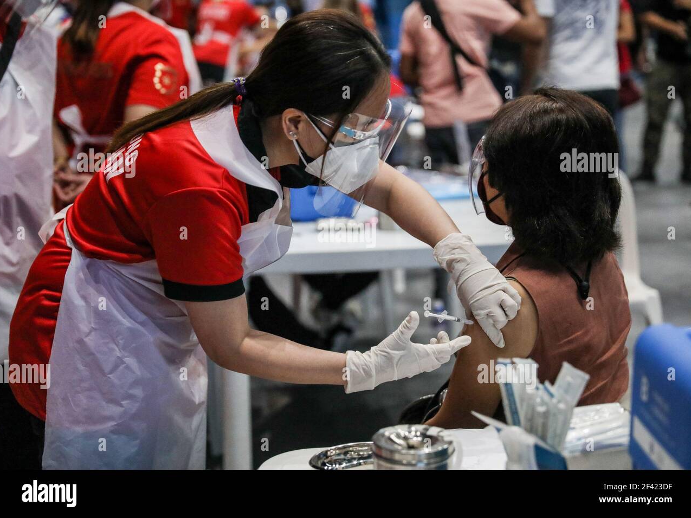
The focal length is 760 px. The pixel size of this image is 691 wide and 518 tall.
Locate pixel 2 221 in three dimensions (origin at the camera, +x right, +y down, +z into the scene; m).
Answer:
(-0.79, -0.09, 1.77)

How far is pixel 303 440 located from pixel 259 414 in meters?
0.29

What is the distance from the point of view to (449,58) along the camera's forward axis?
351cm

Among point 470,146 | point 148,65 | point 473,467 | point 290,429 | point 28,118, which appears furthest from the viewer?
point 470,146

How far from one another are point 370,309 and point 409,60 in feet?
4.27

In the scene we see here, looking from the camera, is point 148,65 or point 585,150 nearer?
point 585,150

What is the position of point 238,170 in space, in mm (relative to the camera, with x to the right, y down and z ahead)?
(-167, -137, 1193)

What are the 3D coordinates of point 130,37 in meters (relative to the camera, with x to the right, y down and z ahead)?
(-0.62, -0.64, 2.20)

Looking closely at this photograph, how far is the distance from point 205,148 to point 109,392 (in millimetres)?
456

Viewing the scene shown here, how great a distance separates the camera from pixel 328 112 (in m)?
1.20

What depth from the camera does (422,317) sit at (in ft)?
12.3

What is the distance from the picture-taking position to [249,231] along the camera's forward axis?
1280 mm

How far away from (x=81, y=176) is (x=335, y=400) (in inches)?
54.1

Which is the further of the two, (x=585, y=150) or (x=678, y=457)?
(x=585, y=150)

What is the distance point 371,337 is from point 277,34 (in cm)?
258

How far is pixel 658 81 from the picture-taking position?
571 cm

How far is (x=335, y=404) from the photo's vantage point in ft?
10.1

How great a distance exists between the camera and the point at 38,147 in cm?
182

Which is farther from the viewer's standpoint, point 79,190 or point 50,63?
point 79,190

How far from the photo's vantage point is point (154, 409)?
1344 millimetres

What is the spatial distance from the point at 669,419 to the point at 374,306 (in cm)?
331

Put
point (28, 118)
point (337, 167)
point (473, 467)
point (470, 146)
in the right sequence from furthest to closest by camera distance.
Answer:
1. point (470, 146)
2. point (28, 118)
3. point (337, 167)
4. point (473, 467)

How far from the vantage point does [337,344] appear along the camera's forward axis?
11.2 ft
